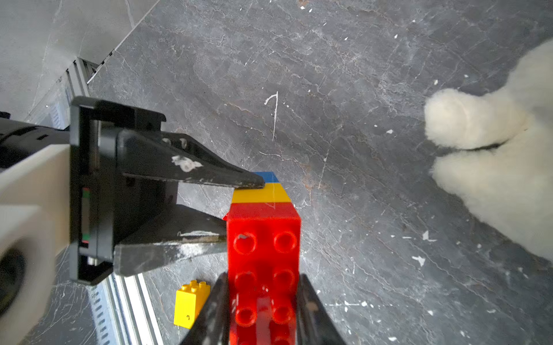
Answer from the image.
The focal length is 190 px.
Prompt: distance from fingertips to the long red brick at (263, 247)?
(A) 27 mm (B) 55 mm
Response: (A)

